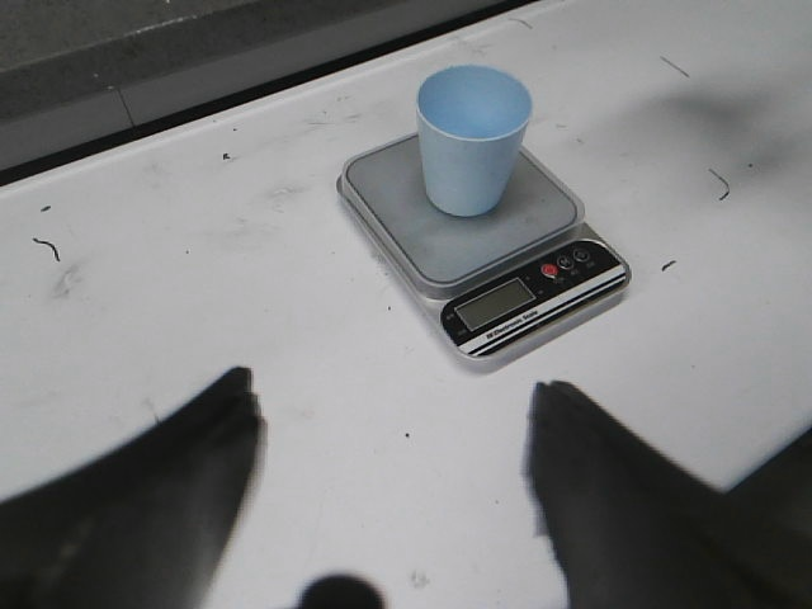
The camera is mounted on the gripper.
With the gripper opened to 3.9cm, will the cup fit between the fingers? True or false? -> false
